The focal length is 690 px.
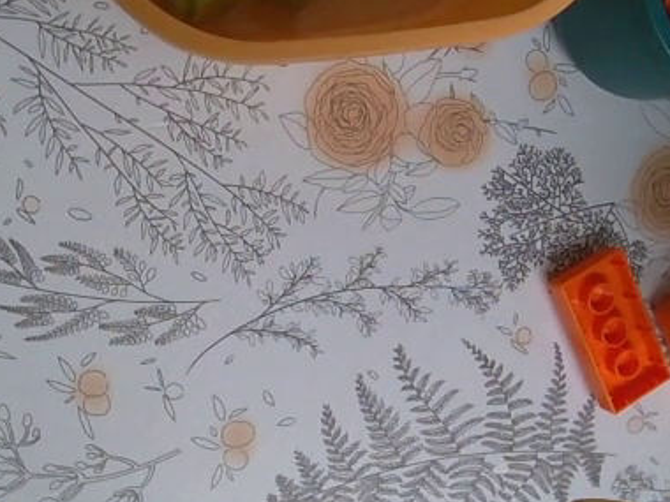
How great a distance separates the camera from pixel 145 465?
250 mm

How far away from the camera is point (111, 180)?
9.38 inches

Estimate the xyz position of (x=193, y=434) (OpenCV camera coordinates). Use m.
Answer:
(-0.054, 0.070, 0.255)

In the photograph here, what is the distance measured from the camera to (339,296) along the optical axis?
26.8 centimetres

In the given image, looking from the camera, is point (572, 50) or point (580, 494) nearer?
point (572, 50)

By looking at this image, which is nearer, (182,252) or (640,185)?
(182,252)

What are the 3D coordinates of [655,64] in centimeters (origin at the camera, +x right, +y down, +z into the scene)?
(10.4, -6.1, 23.4)

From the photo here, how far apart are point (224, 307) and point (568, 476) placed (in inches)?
6.80

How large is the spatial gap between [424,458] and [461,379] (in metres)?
0.04

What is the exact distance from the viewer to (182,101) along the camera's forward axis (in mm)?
243

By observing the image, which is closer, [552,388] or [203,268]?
[203,268]

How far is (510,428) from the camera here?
296 mm

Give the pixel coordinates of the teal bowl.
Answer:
[647,62]

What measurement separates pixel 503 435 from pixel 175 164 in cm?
17.7

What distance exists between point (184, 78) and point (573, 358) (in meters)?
0.20

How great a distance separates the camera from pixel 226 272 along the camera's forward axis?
0.831ft

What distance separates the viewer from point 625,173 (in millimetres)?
301

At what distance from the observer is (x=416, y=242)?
0.28m
